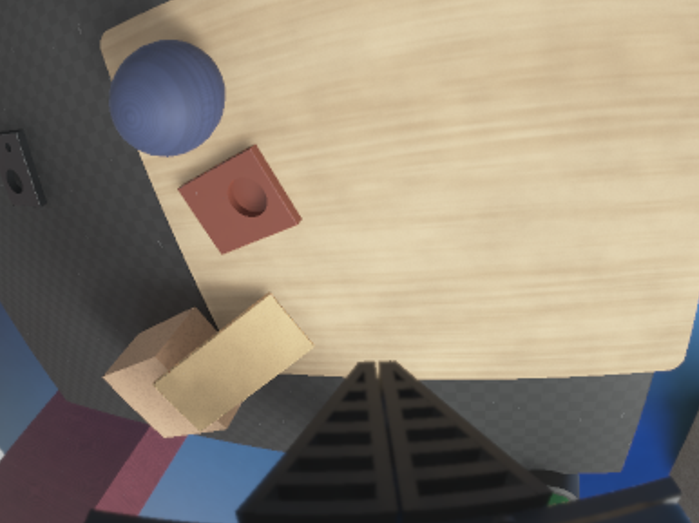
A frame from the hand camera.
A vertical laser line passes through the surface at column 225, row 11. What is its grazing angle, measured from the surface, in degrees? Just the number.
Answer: 90
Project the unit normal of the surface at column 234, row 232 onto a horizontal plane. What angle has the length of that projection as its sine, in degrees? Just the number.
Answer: 0
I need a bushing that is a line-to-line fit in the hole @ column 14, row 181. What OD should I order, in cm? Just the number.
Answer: 2.6
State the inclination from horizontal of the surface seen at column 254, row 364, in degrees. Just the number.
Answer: 38
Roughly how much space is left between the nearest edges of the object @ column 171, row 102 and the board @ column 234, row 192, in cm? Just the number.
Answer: 2.4
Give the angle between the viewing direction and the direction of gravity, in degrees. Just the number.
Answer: 38
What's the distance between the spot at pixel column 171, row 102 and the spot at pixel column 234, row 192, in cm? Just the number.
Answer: 9.8
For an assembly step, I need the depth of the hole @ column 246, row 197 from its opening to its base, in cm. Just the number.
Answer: 0.7
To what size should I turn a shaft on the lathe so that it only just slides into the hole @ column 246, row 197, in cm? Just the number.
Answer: 2.9
